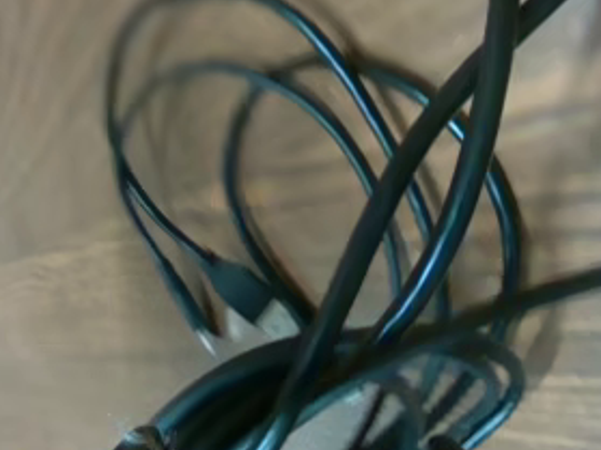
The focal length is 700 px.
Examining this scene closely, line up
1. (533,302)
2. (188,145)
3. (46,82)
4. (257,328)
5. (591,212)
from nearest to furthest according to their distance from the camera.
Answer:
(591,212) → (533,302) → (188,145) → (257,328) → (46,82)

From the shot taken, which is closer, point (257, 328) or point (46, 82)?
point (257, 328)

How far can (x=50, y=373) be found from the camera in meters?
0.54

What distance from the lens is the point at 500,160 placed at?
0.18 metres

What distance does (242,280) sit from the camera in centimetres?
28.4

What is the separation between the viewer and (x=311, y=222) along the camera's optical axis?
0.797 ft

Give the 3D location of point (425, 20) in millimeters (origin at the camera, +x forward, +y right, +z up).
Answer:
(178, 32, 53)

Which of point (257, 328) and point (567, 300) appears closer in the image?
point (567, 300)

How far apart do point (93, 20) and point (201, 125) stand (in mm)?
72

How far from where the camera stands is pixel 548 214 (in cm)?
17.6

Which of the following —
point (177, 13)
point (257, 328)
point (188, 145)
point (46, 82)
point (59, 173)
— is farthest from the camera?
point (59, 173)

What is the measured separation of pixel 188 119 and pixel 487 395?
0.483 feet

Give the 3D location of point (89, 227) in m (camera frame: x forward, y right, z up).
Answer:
(0.376, -0.113, -0.001)

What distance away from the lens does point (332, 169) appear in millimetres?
224

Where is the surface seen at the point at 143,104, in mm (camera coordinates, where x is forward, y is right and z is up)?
(288, -65, 50)

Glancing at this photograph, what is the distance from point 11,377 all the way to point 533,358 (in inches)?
21.88

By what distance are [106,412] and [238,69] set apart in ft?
1.07

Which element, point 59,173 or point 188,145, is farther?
point 59,173

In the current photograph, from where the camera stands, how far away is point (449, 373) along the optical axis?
0.22m

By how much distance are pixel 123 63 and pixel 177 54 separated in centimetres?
3.9

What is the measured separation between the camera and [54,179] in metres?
0.38

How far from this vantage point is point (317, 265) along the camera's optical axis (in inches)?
9.88

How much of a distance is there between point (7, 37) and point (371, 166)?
0.767 feet
